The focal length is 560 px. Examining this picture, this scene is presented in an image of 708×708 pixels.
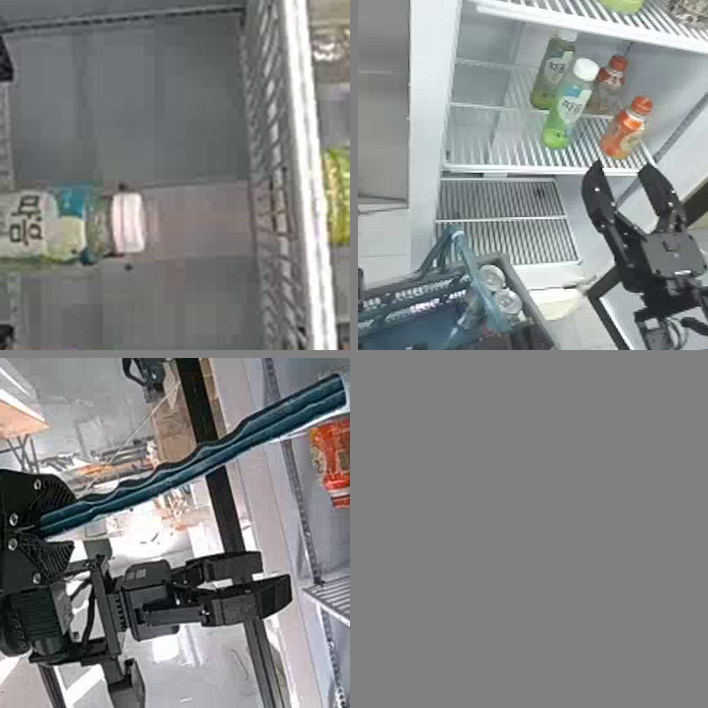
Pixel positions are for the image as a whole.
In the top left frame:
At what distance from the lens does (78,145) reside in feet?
2.153

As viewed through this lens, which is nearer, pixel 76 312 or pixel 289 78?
pixel 289 78

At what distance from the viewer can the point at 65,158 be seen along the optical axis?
656 mm

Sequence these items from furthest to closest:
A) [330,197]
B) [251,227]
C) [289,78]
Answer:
[251,227] → [330,197] → [289,78]

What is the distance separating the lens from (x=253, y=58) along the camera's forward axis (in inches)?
21.88

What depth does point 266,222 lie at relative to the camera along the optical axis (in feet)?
1.801

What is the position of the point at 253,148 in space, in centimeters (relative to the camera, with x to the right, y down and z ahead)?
(8.7, -2.9, 61.4)

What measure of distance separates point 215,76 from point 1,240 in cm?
36.6

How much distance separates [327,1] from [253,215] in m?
0.317

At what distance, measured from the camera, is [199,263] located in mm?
634

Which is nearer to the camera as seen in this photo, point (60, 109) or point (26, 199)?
point (26, 199)

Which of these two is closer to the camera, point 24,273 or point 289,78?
point 289,78

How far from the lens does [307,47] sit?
294mm

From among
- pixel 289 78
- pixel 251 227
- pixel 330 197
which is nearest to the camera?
pixel 289 78

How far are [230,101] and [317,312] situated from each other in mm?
395

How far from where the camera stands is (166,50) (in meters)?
0.651

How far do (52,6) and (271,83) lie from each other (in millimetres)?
272

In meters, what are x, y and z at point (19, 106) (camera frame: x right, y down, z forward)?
(-0.179, -0.078, 0.659)

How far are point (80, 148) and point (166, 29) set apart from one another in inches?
6.60

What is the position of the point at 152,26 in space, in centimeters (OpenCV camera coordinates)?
(-2.4, -16.9, 64.9)

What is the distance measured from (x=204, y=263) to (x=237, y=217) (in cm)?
6.6

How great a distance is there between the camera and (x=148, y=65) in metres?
0.652

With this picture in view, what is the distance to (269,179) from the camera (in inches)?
19.47
